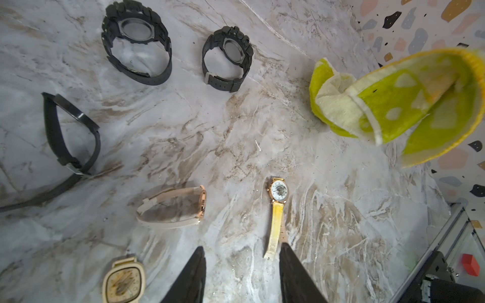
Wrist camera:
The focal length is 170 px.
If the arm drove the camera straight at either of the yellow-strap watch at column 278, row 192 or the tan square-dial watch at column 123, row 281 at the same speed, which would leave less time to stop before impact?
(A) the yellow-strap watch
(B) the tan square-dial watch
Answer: (B) the tan square-dial watch
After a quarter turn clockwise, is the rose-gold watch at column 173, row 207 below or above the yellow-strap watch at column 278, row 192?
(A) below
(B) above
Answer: (B) above
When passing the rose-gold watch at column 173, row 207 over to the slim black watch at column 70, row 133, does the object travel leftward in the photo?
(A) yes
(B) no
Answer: (A) yes
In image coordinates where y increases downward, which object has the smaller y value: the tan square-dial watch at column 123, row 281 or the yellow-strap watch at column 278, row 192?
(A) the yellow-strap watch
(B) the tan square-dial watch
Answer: (A) the yellow-strap watch
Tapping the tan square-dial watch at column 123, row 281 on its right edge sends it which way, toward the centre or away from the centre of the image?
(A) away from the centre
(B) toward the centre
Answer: (A) away from the centre
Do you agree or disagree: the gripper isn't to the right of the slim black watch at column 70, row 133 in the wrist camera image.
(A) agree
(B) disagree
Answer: (B) disagree
